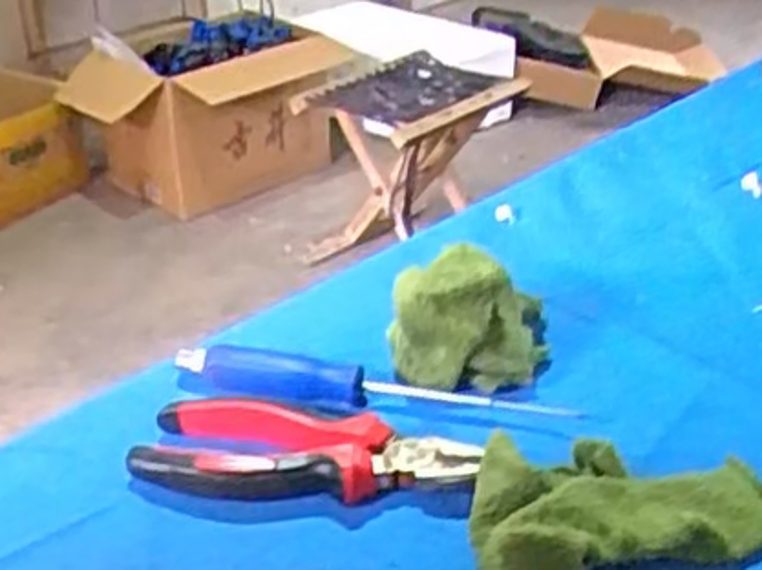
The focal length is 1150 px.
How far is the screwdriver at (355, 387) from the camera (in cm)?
53.2
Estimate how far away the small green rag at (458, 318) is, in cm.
55.8
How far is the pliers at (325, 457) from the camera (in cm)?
49.0
